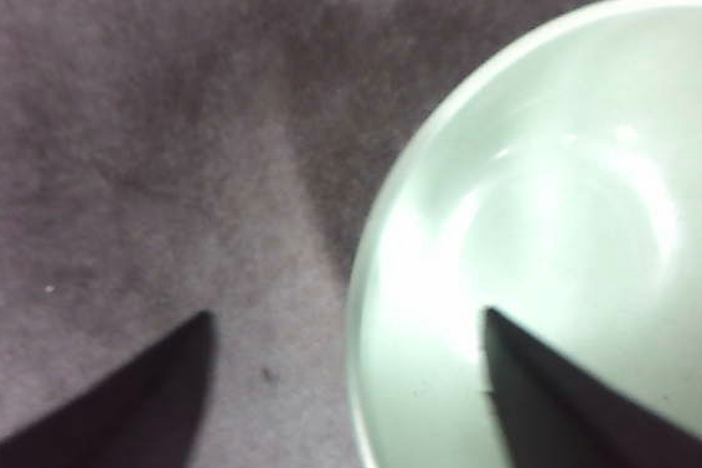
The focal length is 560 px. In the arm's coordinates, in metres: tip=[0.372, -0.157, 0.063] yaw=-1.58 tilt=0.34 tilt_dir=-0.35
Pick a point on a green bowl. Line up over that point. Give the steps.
Green bowl: at (561, 195)
Where the gripper would land: (353, 324)
Offset right in the picture: about 0.062 m
Offset up in the picture: about 0.027 m
Picture right, in the arm's axes = (cos(yaw), sin(yaw)) = (cos(-1.58), sin(-1.58)) = (-0.009, -1.000)
Picture up, in the arm's axes = (-sin(yaw), cos(yaw)) = (1.000, -0.009)
Move = offset right * picture right + offset up * picture up = 0.062 * (-0.009, -1.000) + 0.027 * (1.000, -0.009) = (0.026, -0.062) m
Target = tip + move = (0.372, -0.157) + (0.026, -0.062) = (0.398, -0.219) m
Length of the move = sqrt(0.026^2 + (-0.062)^2) = 0.067 m
Already lined up (within 0.02 m)? 0.067 >= 0.02, so no
